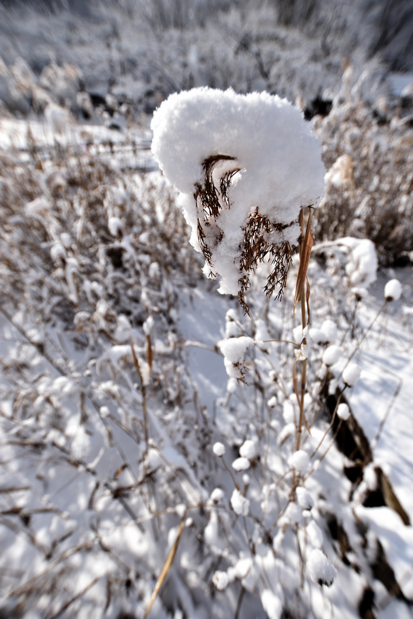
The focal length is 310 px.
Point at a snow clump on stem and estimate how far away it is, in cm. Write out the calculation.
Position in the image: (240, 178)
Edges: (212, 89), (277, 295)
Apparent span = sqrt((277 - 212)**2 + (295 - 89)**2) = 216 px
True span ~ 19.4 cm
Distance = focal length * true span / apparent span = 310 * 19.4 / 216 = 27.8 cm
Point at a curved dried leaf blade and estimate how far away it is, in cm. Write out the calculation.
Position in the image: (304, 261)
Edges: (294, 308), (310, 210)
Apparent span = sqrt((310 - 294)**2 + (308 - 210)**2) = 99 px
True span ~ 10.1 cm
Distance = focal length * true span / apparent span = 310 * 10.1 / 99 = 31.6 cm
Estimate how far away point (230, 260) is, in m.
0.310
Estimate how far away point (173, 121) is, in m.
0.271
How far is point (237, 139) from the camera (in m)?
0.273
